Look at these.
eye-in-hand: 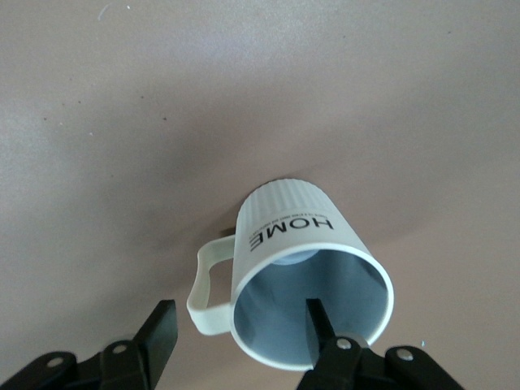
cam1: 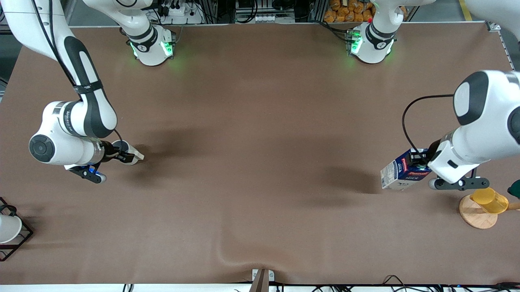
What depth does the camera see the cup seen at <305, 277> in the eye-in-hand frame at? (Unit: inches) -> 9.1 in
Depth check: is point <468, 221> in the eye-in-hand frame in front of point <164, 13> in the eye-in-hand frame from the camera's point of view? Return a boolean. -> False
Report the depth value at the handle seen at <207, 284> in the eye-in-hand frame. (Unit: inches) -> 8.3 in
